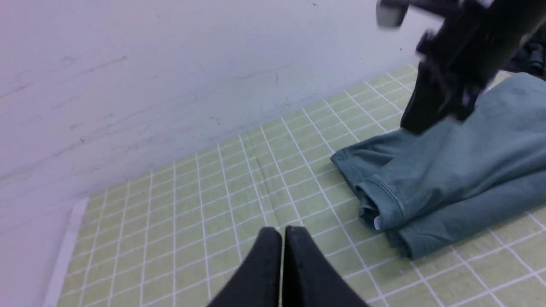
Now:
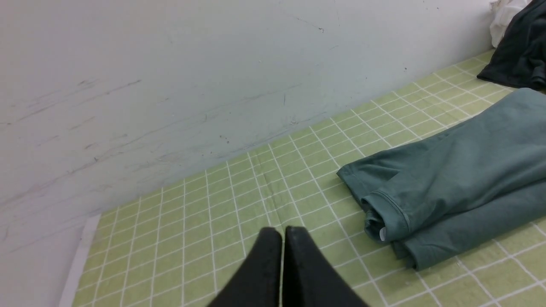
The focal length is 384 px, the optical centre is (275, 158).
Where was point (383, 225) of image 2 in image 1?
[377, 213]
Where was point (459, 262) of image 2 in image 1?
[453, 251]
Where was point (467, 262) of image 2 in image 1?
[461, 251]
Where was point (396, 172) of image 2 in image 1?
[390, 158]
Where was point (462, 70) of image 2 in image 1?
hidden
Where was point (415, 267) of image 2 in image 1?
[410, 256]
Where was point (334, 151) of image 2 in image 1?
[327, 134]
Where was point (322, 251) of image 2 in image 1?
[316, 238]
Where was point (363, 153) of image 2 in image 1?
[357, 138]
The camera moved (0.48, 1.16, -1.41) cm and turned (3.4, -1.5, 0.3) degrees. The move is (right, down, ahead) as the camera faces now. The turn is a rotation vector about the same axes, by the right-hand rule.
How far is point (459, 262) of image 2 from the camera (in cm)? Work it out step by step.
Same point in image 1: (453, 251)
Lens distortion: small
Corrected for the turn = (453, 251) rotated by (-3.4, 1.5, -0.3) degrees = (469, 276)
Parallax in y = 276 − 262 = 14 px
Pixels from centre = 276 − 158 = 118 px
Depth = (focal length × move down − pixels from centre × move ahead) ÷ parallax = (384 × 1.16 − 118 × (-1.41)) ÷ 14 = (445.44 − (-166.38)) ÷ 14 = 611.82 ÷ 14 = 43.7 cm
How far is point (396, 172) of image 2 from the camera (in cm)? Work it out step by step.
Same point in image 1: (390, 158)
Lens distortion: small
Corrected for the turn = (390, 158) rotated by (-3.4, 1.5, -0.3) degrees = (401, 180)
Parallax in y = 180 − 172 = 8 px, too small to triangulate
Depth ≈ 56.7 cm
